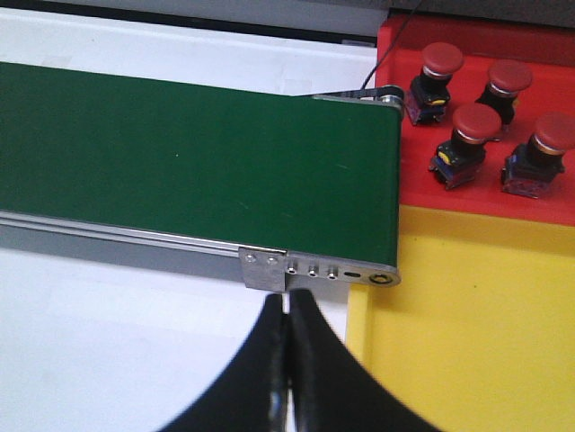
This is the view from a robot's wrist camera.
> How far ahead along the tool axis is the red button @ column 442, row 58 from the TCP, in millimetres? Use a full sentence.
The approach-axis offset between the TCP and the red button @ column 442, row 58 is 322 millimetres.
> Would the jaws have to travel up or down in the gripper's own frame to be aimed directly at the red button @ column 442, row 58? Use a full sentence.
For pointing at the red button @ column 442, row 58, the required vertical shift in the tool frame is up.
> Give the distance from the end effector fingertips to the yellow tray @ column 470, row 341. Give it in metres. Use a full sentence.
The yellow tray @ column 470, row 341 lies roughly 0.271 metres from the fingertips.
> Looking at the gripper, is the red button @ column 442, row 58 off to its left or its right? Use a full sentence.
With respect to the fingers, the red button @ column 442, row 58 is located on the right.
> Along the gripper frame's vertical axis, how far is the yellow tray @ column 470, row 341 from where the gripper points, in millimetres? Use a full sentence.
For the arm to point straight at the yellow tray @ column 470, row 341, its up/down shift in the gripper's frame is 145 millimetres down.
